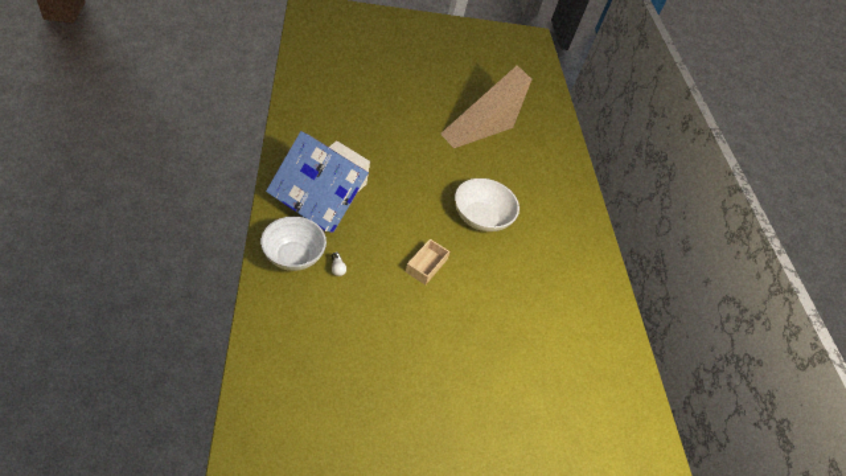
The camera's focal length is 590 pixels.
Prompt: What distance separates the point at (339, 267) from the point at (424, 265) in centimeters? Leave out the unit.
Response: 14.8

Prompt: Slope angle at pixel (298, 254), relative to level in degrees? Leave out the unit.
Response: 0

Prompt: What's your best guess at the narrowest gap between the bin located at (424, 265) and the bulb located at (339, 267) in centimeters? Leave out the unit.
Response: 9.8

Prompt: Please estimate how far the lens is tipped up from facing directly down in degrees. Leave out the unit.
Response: 40

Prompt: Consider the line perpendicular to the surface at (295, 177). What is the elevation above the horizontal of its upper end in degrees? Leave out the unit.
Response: 47

